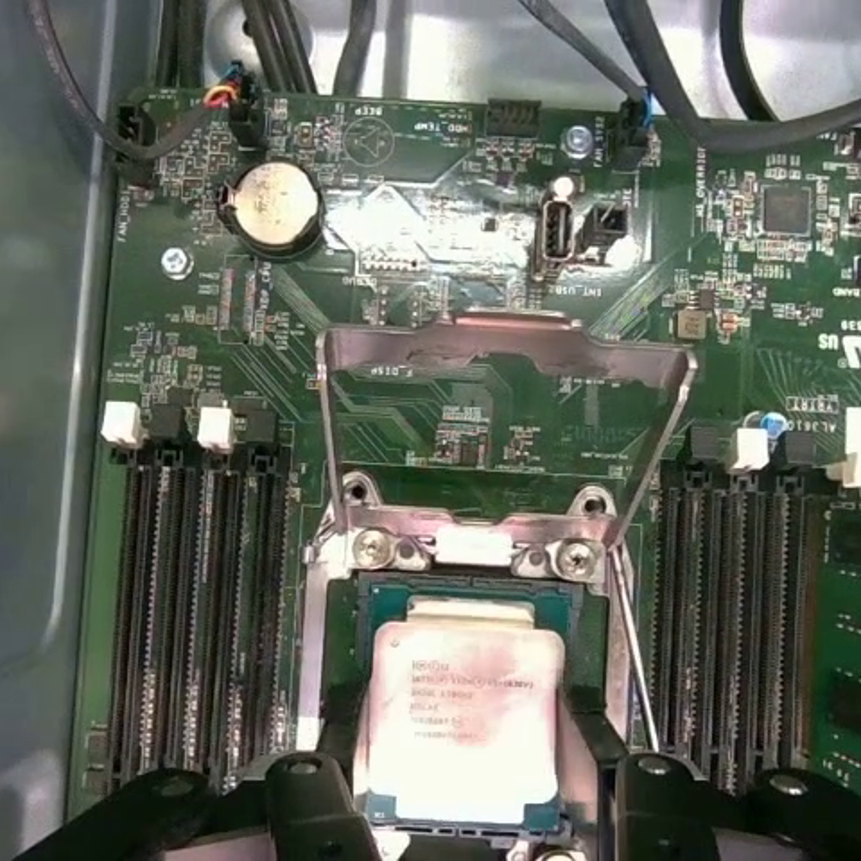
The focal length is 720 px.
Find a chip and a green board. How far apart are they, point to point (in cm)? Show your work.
Chip: pixel (784, 201), depth ≈ 17.1 cm
Green board: pixel (431, 198), depth ≈ 17.1 cm
Difference in the image plane ≈ 8.6 cm
Depth difference = 17.1 - 17.1 = 0.0 cm
Distance = √(difference in the image plane² + depth difference²) = √(8.6² + 0.0²) = 8.6 cm
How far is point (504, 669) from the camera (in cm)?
15.6
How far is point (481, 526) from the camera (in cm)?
15.6
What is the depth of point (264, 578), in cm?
16.5
